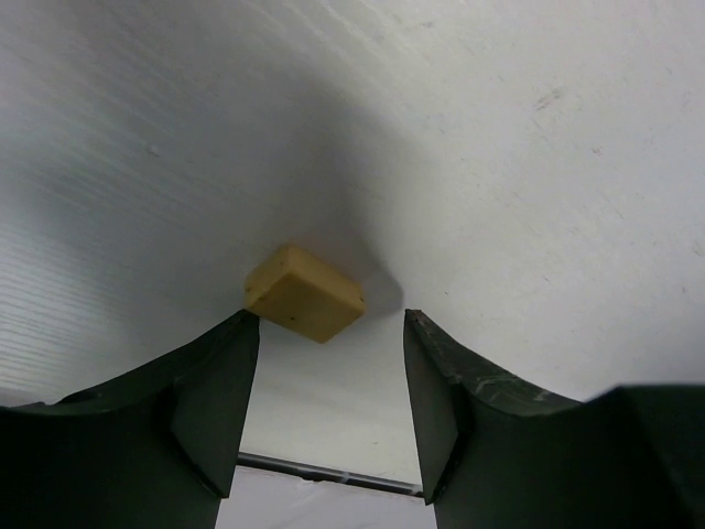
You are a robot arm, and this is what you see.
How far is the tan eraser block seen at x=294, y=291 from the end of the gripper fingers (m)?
0.027

